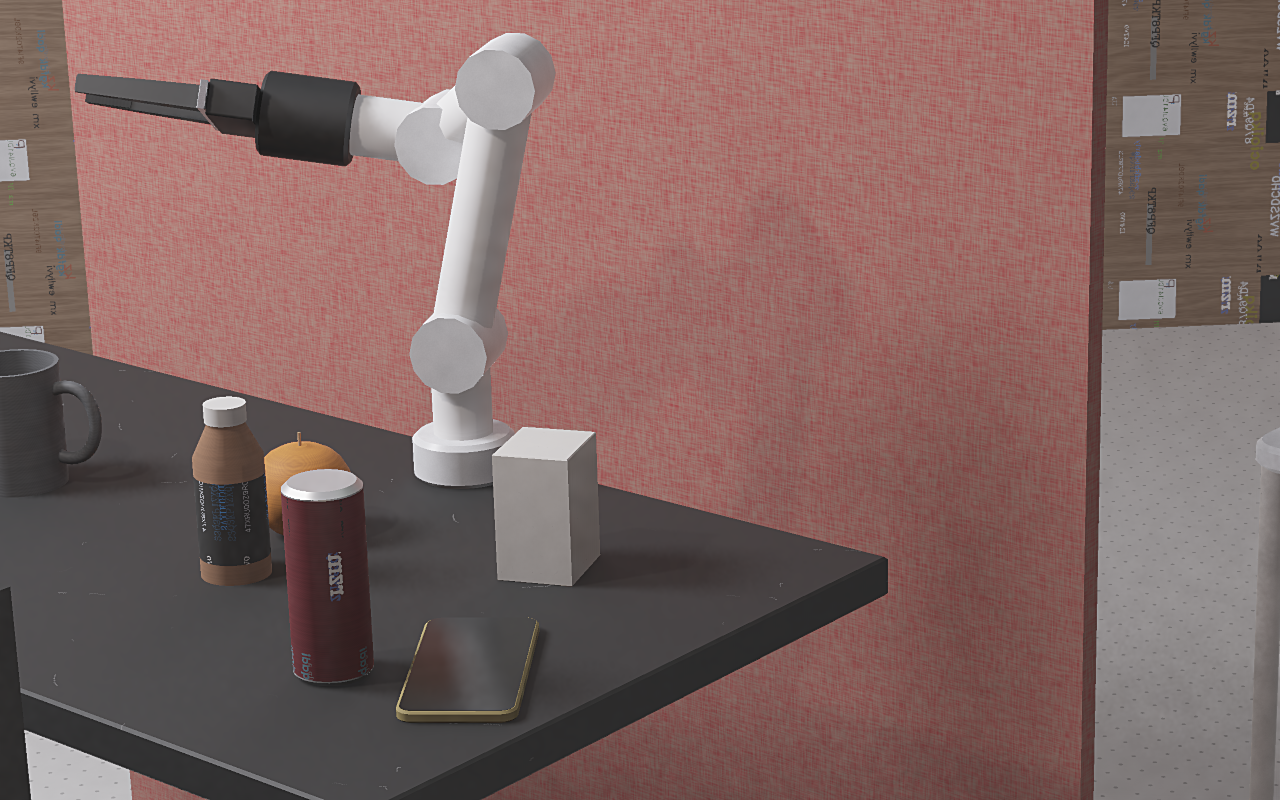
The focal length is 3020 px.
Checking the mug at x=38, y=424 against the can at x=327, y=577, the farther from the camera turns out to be the mug.
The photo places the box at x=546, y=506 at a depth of 2.11m.
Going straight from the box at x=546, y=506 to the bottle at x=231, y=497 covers 0.22m.
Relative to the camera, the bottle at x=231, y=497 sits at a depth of 2.12m.
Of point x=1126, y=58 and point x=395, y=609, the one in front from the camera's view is point x=395, y=609.
